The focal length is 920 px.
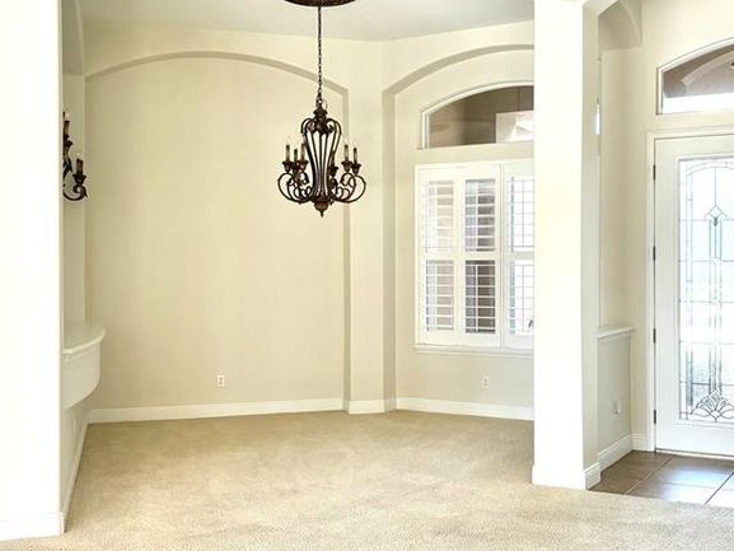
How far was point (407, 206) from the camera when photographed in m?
7.57

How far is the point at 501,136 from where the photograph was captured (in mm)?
7241

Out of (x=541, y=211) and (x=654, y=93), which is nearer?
(x=541, y=211)

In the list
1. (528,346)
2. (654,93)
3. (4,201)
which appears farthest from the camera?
(528,346)

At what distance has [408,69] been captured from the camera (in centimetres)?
725

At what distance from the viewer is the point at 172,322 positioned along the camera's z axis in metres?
7.26

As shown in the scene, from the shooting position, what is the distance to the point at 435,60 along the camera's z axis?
23.4ft

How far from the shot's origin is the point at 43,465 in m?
4.23

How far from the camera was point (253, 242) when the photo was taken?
292 inches

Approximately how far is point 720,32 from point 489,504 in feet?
11.0

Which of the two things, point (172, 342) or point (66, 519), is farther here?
point (172, 342)

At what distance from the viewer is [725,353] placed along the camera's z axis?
5.88m

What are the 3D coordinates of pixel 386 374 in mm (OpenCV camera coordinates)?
(158, 804, 7482)

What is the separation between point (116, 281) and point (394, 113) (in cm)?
258

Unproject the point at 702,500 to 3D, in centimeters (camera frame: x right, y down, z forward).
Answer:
(177, 119, 479)

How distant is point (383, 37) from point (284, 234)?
1.75 meters

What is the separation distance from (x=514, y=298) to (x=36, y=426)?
159 inches

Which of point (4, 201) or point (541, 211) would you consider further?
point (541, 211)

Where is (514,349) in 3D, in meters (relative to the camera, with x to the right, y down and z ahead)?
(1.16, 0.58, 7.19)

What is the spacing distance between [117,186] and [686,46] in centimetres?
424

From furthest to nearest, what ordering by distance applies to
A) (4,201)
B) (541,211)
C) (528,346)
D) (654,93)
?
1. (528,346)
2. (654,93)
3. (541,211)
4. (4,201)

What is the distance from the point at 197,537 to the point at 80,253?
317 cm

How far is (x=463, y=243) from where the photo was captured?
7.37 metres
